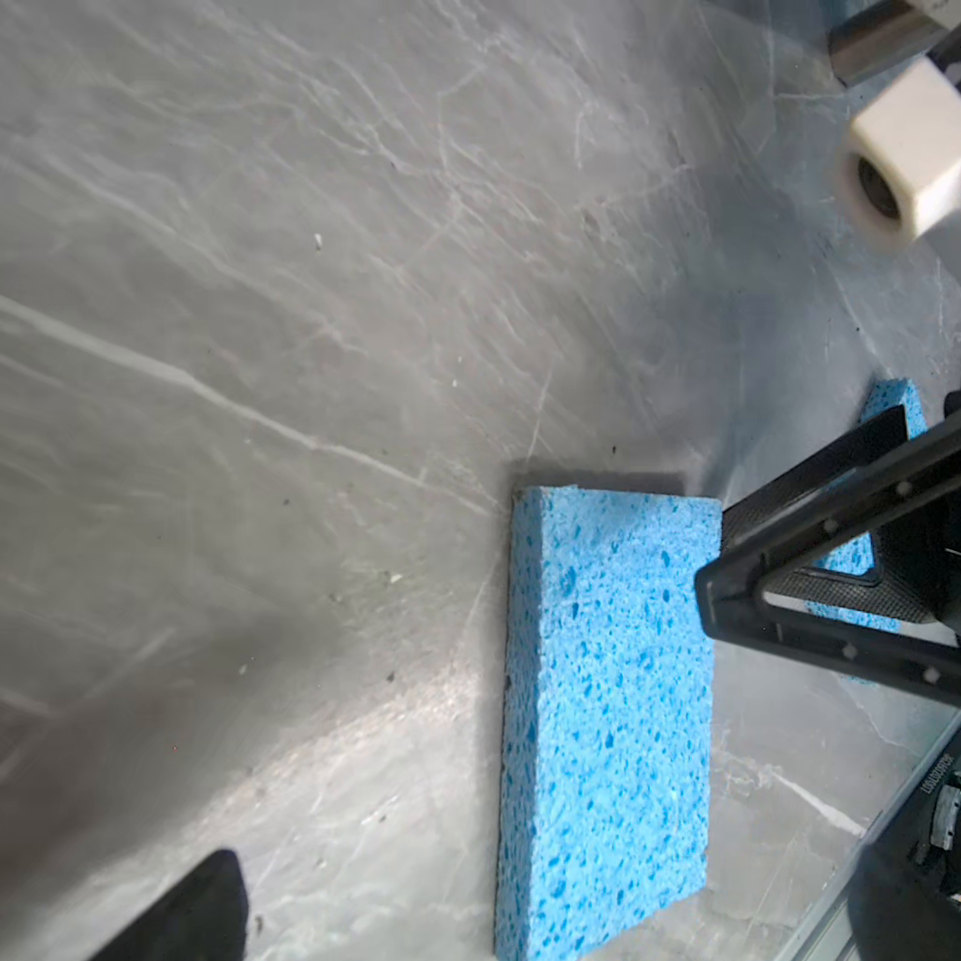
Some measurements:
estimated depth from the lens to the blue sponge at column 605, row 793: 6.7in
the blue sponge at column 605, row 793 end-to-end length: 4.6in
